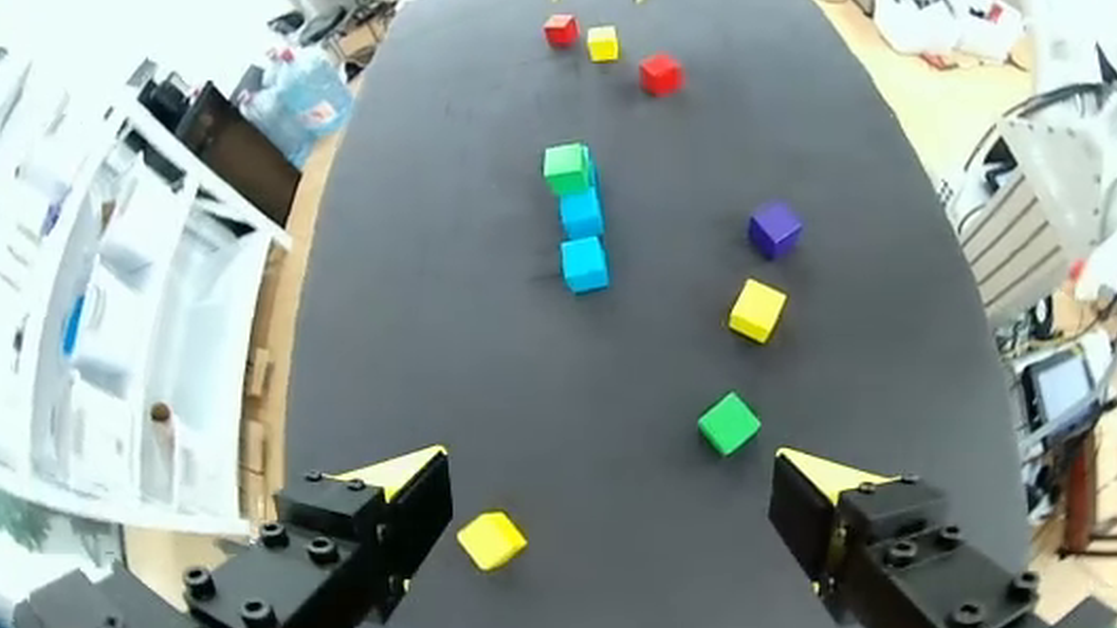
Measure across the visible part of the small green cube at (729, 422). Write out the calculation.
Actual size ≈ 3.4 cm
Edge pixels: (708, 441), (747, 408)
Size in the image = √((747 - 708)² + (441 - 408)²) = 51 px
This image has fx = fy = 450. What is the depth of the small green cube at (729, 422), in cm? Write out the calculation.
Depth = focal length · actual size / size in the image = 450 · 3.4 / 51 = 30.0 cm
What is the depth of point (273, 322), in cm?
138.6
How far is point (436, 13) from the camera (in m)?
0.623
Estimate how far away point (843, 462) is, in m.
0.276
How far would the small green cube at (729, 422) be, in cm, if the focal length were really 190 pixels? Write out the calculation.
Depth = focal length · actual size / size in the image = 190 · 3.4 / 51 = 12.7 cm
